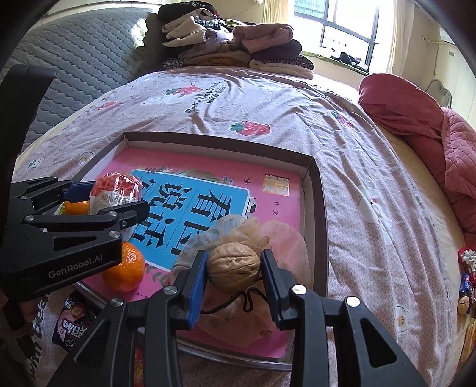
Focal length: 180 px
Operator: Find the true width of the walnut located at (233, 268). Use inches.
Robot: 1.2 in.
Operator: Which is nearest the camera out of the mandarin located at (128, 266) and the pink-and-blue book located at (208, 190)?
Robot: The mandarin.
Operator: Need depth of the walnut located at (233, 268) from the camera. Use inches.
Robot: 3.9 in.
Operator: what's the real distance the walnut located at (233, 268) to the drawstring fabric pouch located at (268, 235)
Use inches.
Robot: 1.4 in.
